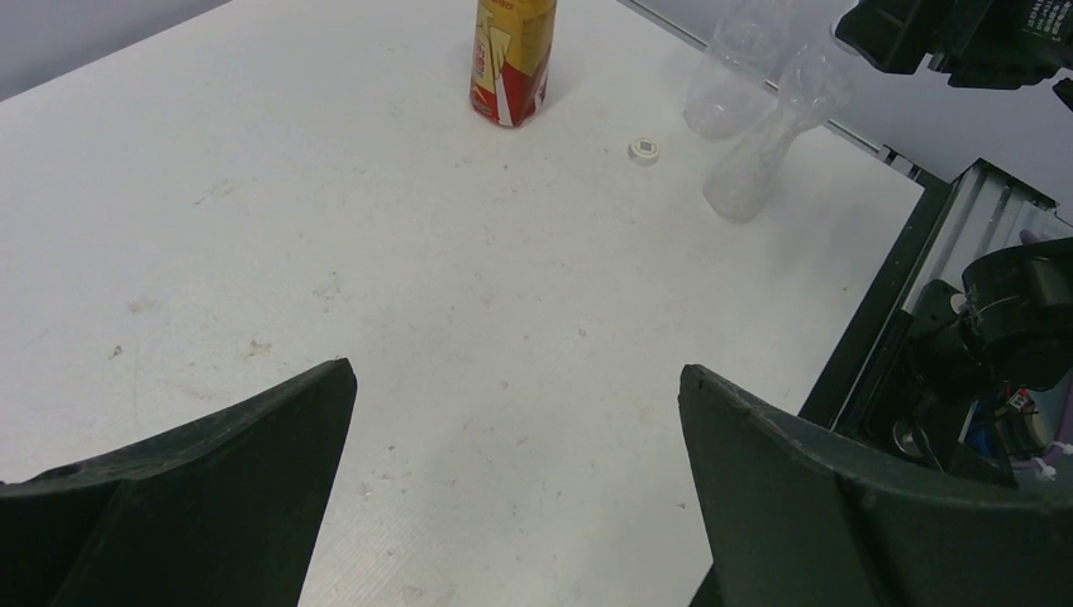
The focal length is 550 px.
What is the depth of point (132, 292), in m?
0.415
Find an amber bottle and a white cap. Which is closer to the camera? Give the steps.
Amber bottle: pixel (513, 65), depth ≈ 48.5 cm
White cap: pixel (645, 151), depth ≈ 54.7 cm
Depths: 48.5 < 54.7
Closer to the camera: amber bottle
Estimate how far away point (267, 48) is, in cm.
55.7
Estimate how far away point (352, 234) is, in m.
0.465
